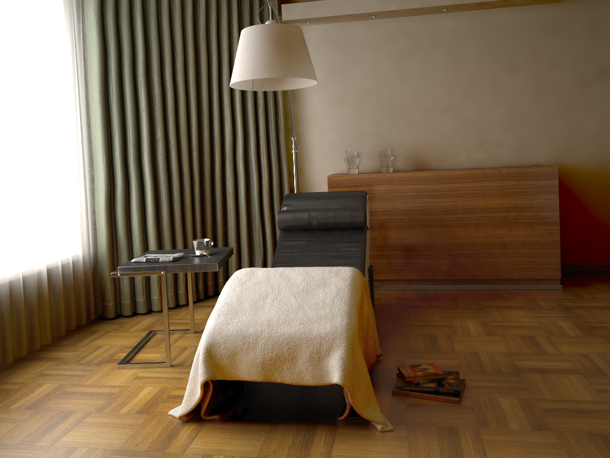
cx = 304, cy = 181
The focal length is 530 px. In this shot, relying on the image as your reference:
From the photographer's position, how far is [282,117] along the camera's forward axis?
170 inches

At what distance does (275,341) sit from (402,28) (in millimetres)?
3132

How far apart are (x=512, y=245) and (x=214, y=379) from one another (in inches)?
103

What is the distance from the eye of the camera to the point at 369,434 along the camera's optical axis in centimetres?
194

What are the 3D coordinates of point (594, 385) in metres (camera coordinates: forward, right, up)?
(2.25, 1.24, -0.87)

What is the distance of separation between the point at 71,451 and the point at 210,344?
1.99 ft

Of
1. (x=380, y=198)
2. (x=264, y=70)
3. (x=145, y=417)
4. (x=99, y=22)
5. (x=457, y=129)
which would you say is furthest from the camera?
(x=457, y=129)

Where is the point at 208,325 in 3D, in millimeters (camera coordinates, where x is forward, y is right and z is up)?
(2127, -391, -583)

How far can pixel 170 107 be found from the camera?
3.77 meters

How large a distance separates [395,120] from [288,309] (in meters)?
2.60

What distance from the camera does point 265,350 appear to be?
201 cm

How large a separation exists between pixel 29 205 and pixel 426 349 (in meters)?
2.29

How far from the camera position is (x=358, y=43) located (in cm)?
442

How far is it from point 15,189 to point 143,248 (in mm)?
1036

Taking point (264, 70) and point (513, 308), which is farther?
point (513, 308)

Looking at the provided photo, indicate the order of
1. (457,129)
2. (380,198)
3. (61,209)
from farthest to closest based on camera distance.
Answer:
(457,129)
(380,198)
(61,209)

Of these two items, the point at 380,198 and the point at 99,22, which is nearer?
the point at 99,22

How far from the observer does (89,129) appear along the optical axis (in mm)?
3548

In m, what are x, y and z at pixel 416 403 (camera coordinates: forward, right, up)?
(2.16, 0.46, -0.91)

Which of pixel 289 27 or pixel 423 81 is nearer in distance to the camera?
pixel 289 27

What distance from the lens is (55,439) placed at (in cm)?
200

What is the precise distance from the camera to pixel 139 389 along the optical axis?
2.42 meters

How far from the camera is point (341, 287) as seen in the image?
2.25 metres
